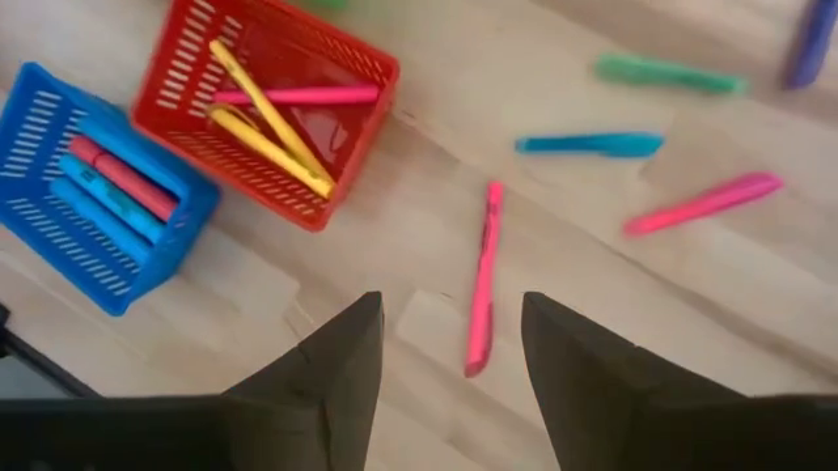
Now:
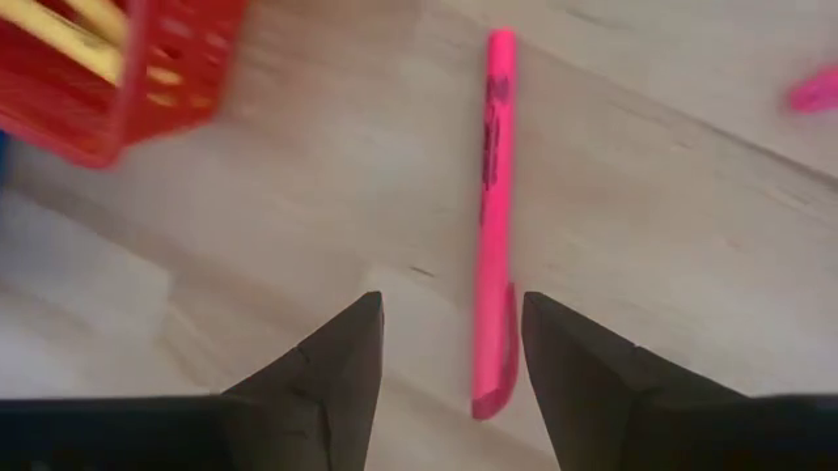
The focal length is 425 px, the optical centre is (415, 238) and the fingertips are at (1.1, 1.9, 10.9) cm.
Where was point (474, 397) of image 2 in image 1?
[466, 365]
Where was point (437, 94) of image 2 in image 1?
[461, 203]
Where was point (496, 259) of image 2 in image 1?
[484, 289]
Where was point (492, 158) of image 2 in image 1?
[487, 241]
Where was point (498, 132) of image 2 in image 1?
[490, 229]
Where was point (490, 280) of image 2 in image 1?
[480, 300]
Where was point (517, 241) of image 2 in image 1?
[496, 282]
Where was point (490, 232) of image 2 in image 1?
[482, 276]
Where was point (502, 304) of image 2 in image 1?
[485, 313]
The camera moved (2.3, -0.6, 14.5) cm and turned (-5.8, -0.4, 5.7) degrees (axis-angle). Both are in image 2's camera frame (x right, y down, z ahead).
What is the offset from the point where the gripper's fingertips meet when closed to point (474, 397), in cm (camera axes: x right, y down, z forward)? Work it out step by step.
In image 1: (466, 365)
Lens distortion: small
Corrected for the turn = (466, 365) rotated by (5.8, 0.4, -5.7) degrees = (478, 314)
Parallax in y = 314 - 397 = -83 px
Pixels from centre = 314 - 238 = 76 px
Depth = (focal length * move down - pixels from centre * move ahead) / parallax = (425 * (-0.6) - 76 * 14.5) / (-83) = (-255 - 1102) / (-83) = -1357 / (-83) = 16.3 cm
Right of the camera = (x - centre x) * depth / focal length = (474 - 415) * 16.3 / 425 = 2.3 cm
Down from the camera = (y - centre y) * depth / focal length = (397 - 238) * 16.3 / 425 = 6.1 cm
From the fingertips = (right, down, depth) - fingertips = (2.3, 6.1, 16.3) - (1.1, 1.9, 10.9) = (1.2, 4.2, 5.4) cm
Between the fingers? no
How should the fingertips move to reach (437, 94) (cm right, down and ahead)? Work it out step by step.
In image 1: (461, 203)
Lens distortion: small
Corrected for the turn = (461, 203) rotated by (5.8, 0.4, -5.7) degrees = (459, 155)
Parallax in y = 155 - 94 = 61 px
Pixels from centre = 155 - 238 = -83 px
Depth = (focal length * move down - pixels from centre * move ahead) / parallax = (425 * (-0.6) - (-83) * 14.5) / 61 = (-255 - (-1203.5)) / 61 = 948.5 / 61 = 15.5 cm
Right of the camera = (x - centre x) * depth / focal length = (437 - 415) * 15.5 / 425 = 0.8 cm
Down from the camera = (y - centre y) * depth / focal length = (94 - 238) * 15.5 / 425 = -5.3 cm
From the fingertips = (right, down, depth) - fingertips = (0.8, -5.3, 15.5) - (1.1, 1.9, 10.9) = (-0.3, -7.2, 4.6) cm
Between the fingers? no
